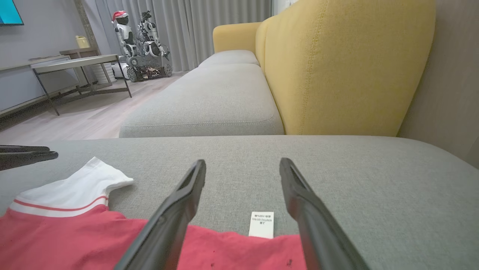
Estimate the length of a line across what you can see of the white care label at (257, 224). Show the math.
Real size ≈ 2.6 cm
Opposite edges: (249, 224), (273, 225)
Apparent size = sqrt((273 - 249)^2 + (225 - 224)^2) = 24 px
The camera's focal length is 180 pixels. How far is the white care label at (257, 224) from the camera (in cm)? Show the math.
Depth = focal length * real size / apparent size = 180 * 2.6 / 24 = 19.5 cm
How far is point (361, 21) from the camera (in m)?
0.373
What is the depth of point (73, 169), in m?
0.320
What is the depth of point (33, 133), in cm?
143.1
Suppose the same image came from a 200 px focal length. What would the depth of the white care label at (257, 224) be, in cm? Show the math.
Depth = focal length * real size / apparent size = 200 * 2.6 / 24 = 21.7 cm
